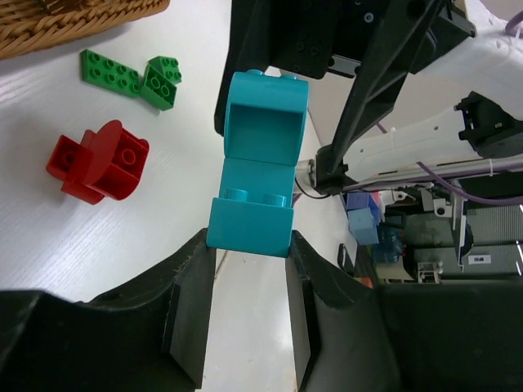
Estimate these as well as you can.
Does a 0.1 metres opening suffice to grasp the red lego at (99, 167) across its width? yep
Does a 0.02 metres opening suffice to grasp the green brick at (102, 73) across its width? nope
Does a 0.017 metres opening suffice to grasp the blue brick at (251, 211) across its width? nope
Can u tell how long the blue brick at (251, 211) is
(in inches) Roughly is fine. roughly 3 inches
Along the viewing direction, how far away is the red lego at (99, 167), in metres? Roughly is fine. roughly 0.25 metres
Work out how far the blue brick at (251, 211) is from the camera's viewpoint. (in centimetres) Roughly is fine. roughly 12 centimetres
